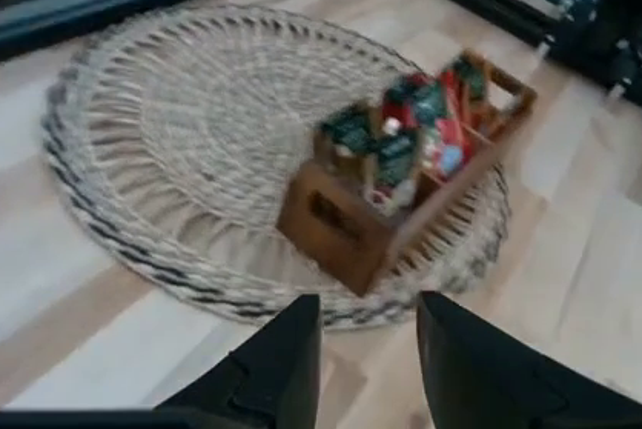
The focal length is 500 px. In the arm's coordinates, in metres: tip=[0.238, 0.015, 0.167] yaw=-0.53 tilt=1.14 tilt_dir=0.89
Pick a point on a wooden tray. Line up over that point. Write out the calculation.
Wooden tray: at (357, 240)
Where the gripper would land: below the picture
Error right in the picture: about 0.047 m
Error up in the picture: about 0.141 m
Picture right, in the arm's axes = (cos(yaw), sin(yaw)) = (cos(-0.53), sin(-0.53)) = (0.863, -0.506)
Picture up, in the arm's axes = (-sin(yaw), cos(yaw)) = (0.506, 0.863)
Move = error right * picture right + error up * picture up = 0.047 * (0.863, -0.506) + 0.141 * (0.506, 0.863) = (0.112, 0.098) m
Target = tip + move = (0.238, 0.015) + (0.112, 0.098) = (0.350, 0.113) m
Length of the move = sqrt(0.112^2 + 0.098^2) = 0.149 m
Lined up already (within 0.02 m)? 0.149 >= 0.02, so no
